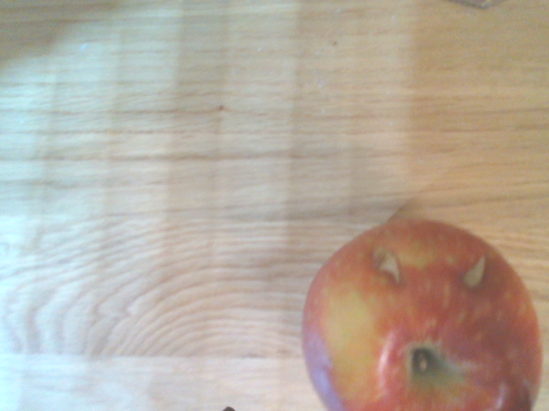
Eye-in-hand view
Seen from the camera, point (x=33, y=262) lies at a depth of 9 inches.
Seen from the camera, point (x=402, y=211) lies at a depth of 9 inches.
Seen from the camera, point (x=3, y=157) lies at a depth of 10 inches.
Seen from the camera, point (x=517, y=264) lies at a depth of 9 inches.
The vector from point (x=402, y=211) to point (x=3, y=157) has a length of 7 inches.
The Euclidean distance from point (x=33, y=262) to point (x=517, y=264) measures 9 inches.
